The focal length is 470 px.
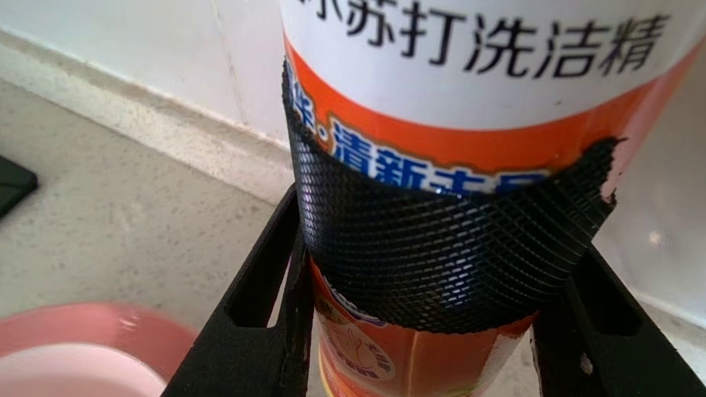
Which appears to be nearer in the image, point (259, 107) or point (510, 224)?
point (510, 224)

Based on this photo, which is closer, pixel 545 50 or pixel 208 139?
pixel 545 50

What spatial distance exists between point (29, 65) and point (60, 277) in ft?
0.584

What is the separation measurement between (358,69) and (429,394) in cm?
8.1

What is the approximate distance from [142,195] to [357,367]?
254 millimetres

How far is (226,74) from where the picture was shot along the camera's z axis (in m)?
0.275

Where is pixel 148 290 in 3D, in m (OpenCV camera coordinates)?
(-0.118, 0.053, 0.274)

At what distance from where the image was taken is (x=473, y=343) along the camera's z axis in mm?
91

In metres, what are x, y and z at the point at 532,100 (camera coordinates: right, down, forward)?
(0.021, -0.011, 0.053)

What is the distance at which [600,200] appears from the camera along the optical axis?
70 millimetres

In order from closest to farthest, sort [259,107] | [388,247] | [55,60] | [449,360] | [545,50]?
1. [545,50]
2. [388,247]
3. [449,360]
4. [259,107]
5. [55,60]

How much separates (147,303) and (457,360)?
22.3 centimetres

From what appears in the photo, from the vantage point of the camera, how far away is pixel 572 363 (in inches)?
3.34

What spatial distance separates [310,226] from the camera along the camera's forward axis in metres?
0.089

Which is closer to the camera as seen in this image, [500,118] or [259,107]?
[500,118]

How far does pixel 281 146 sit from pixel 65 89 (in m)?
0.185

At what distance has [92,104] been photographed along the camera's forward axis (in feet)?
1.125

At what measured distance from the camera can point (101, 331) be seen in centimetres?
22.6

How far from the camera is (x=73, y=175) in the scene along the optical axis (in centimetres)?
32.7

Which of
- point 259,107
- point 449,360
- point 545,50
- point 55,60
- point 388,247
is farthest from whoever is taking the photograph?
point 55,60

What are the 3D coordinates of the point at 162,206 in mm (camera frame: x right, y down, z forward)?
(-124, 5, 312)

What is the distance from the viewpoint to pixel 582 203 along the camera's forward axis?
0.068m

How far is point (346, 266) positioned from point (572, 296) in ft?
0.147
